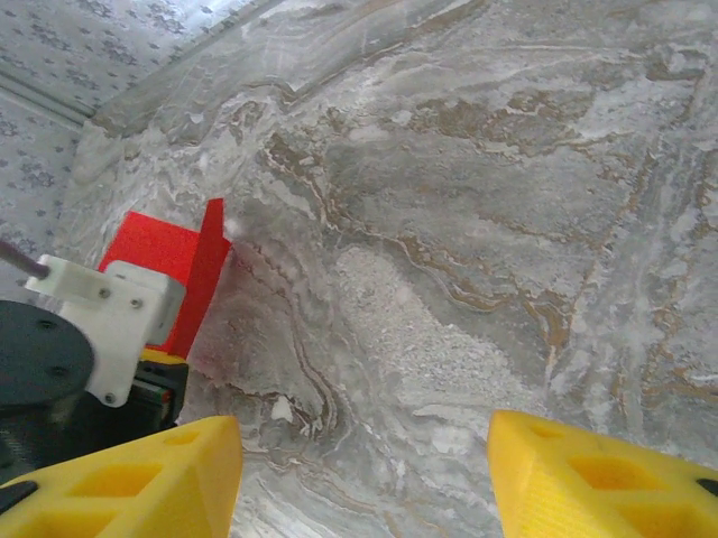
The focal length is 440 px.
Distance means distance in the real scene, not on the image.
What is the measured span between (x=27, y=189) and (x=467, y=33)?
27.95 inches

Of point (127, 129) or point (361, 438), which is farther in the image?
point (127, 129)

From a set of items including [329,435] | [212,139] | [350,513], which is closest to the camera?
[350,513]

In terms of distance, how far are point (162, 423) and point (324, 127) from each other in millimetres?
258

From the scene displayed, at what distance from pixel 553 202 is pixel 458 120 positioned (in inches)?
3.62

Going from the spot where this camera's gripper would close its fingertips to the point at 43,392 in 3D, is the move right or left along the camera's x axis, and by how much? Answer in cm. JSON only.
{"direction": "left", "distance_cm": 11.0}

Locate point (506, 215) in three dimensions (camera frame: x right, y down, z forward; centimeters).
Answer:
(8.7, -3.2, 26.1)

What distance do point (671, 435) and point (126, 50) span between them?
2.394 feet

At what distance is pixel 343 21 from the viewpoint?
39.5 cm

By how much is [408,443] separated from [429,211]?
14.7 cm

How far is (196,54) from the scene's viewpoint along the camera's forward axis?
21.57 inches

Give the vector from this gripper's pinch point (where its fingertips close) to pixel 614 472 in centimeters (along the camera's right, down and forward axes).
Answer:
(4.1, -0.2, -2.2)

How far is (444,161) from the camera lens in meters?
0.296

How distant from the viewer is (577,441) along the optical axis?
7.5 centimetres

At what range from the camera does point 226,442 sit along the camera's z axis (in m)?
0.086

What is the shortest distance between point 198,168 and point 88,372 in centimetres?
35.1

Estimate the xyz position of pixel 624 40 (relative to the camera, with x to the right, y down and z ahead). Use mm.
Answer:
(150, -130, 246)

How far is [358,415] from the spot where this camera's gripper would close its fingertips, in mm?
201

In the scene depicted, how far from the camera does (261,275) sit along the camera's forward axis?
0.373 metres

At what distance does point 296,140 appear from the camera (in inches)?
15.42

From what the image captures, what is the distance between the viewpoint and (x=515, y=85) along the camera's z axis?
279 mm

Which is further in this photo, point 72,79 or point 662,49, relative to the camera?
point 72,79

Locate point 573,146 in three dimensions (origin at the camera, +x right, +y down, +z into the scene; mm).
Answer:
(122, -70, 248)

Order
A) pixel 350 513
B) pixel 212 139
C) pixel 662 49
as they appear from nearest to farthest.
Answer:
pixel 662 49, pixel 350 513, pixel 212 139

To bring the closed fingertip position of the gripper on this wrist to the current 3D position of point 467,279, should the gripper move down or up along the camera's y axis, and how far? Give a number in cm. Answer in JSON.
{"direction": "up", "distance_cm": 2.9}

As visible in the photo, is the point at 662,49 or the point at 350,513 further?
the point at 350,513

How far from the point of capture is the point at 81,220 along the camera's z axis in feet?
2.058
